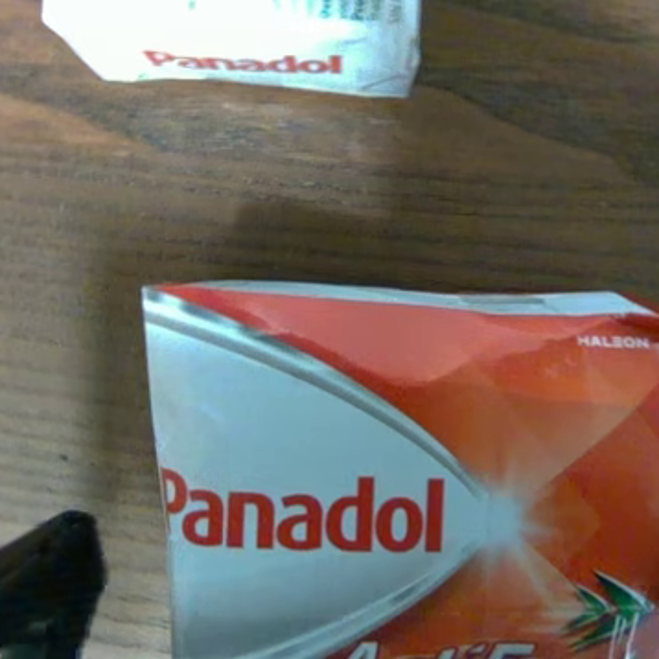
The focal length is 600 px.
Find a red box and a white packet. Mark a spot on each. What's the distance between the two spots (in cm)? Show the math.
Red box: pixel (415, 477), depth ≈ 7.1 cm
White packet: pixel (240, 39), depth ≈ 7.9 cm
Gap across the image ≈ 6.0 cm
Depth gap = 7.9 − 7.1 = 0.8 cm
Distance = √(gap across the image² + depth gap²) = √(6.0² + 0.8²) = 6.1 cm
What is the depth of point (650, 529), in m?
0.073
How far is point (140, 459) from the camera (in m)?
0.108
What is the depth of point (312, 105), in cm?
10.4
